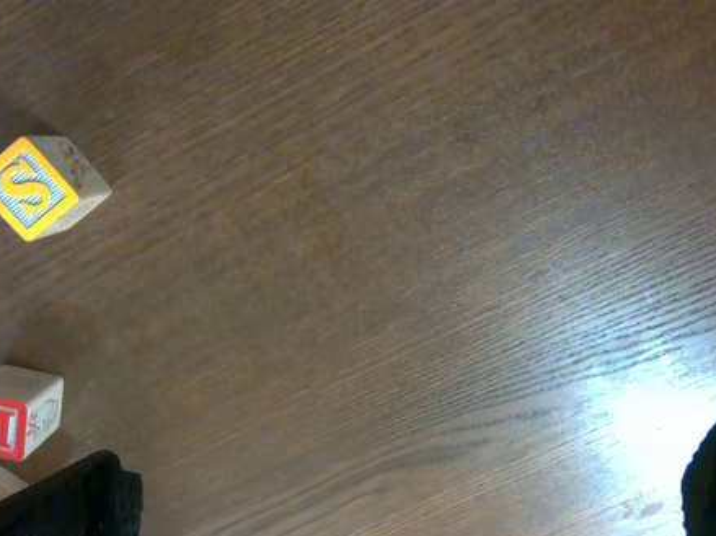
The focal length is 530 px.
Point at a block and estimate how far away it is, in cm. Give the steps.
Pixel: (41, 186)
Edge pixels: (4, 219), (81, 151)
Span in the image = sqrt((81 - 4)^2 + (219 - 151)^2) = 103 px
Physical span: about 4.1 cm
Distance = focal length * physical span / span in the image = 530 * 4.1 / 103 = 21.1 cm
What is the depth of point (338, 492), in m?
0.287
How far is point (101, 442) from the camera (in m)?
0.272
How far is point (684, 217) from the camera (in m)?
0.253
